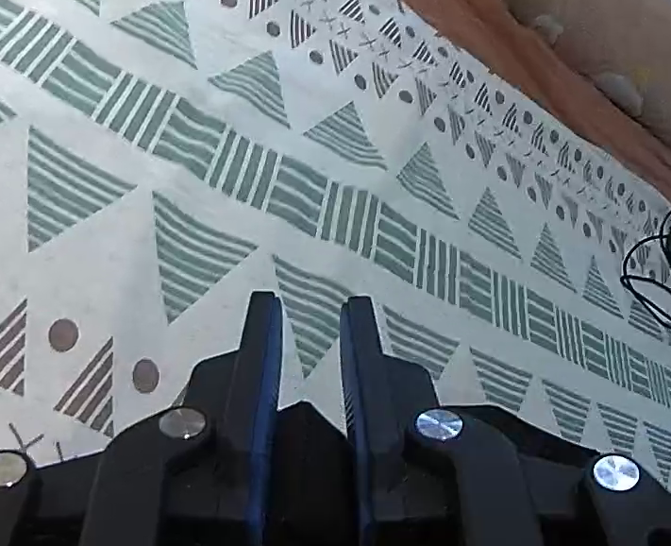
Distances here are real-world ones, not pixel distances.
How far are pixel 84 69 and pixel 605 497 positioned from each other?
0.36 m

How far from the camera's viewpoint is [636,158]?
2.670ft

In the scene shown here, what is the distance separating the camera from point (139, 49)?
362mm

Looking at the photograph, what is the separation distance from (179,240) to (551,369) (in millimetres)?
326

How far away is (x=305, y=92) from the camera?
448 millimetres

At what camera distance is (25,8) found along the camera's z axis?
1.031 feet

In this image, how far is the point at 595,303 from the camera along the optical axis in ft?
1.83

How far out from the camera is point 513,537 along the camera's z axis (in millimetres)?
63

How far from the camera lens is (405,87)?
518mm

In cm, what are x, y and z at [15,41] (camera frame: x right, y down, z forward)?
(-20.1, -13.8, 30.3)

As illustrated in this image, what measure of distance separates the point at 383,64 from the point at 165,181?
0.28 m

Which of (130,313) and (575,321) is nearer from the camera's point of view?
(130,313)

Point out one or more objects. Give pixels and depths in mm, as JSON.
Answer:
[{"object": "bare bedspread", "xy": [122, 93], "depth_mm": 339}]

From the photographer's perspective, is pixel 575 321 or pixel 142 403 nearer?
pixel 142 403

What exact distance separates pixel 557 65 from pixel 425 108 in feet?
1.33

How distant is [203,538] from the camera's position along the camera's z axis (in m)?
0.07

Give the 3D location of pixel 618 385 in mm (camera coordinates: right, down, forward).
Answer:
(277, 121, 521)

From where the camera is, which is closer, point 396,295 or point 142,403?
point 142,403
